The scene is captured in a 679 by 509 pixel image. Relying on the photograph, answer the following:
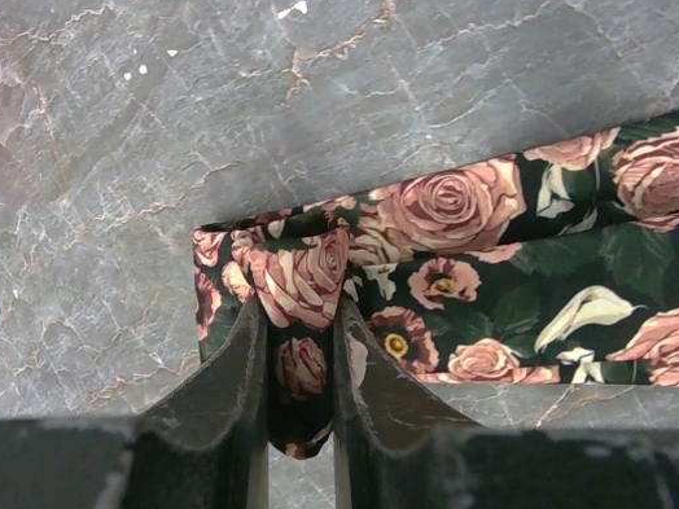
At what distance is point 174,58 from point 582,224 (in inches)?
5.06

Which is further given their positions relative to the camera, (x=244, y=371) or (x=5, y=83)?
(x=5, y=83)

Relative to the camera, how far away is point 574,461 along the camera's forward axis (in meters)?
0.033

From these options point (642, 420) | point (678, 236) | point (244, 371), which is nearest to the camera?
point (244, 371)

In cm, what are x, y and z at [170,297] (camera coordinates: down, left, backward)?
(1.5, 6.1, -19.8)

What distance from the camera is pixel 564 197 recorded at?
13.1 centimetres

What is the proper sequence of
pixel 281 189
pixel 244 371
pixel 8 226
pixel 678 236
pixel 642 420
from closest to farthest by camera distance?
pixel 244 371
pixel 678 236
pixel 642 420
pixel 281 189
pixel 8 226

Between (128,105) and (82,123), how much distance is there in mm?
24

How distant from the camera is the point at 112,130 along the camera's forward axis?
191 mm

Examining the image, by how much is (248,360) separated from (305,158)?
3.10 inches

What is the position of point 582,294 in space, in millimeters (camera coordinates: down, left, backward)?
(9, -55, -129)

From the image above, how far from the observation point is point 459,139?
0.144 meters

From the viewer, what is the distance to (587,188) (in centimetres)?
12.8

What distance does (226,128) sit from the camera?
0.563 feet

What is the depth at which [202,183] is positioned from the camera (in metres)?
0.180

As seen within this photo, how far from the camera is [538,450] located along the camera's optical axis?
3.4cm

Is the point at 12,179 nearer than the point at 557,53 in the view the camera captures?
No

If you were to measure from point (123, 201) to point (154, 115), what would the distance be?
34 millimetres

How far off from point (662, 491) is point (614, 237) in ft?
0.335

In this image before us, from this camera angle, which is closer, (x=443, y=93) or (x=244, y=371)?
(x=244, y=371)

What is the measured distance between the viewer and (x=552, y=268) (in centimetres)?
13.0

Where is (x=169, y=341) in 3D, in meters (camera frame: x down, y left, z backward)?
(0.032, 0.063, -0.203)

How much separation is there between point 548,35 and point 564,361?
0.251 ft
